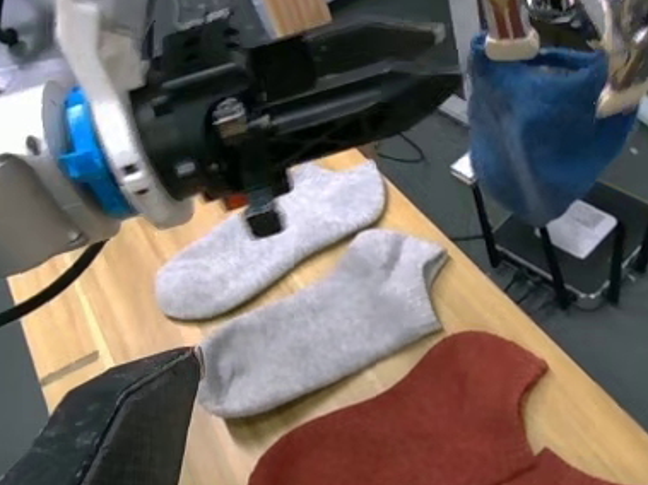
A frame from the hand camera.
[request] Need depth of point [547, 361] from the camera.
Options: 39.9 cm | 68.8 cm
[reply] 39.9 cm
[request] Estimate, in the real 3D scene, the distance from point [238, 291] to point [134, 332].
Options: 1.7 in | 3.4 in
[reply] 3.4 in
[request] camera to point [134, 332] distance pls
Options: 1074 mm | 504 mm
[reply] 504 mm
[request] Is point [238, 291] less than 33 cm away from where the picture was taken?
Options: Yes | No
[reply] No
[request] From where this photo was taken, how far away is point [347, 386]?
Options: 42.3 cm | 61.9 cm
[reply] 42.3 cm
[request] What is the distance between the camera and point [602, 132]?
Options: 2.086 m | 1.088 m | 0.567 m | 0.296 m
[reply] 0.296 m
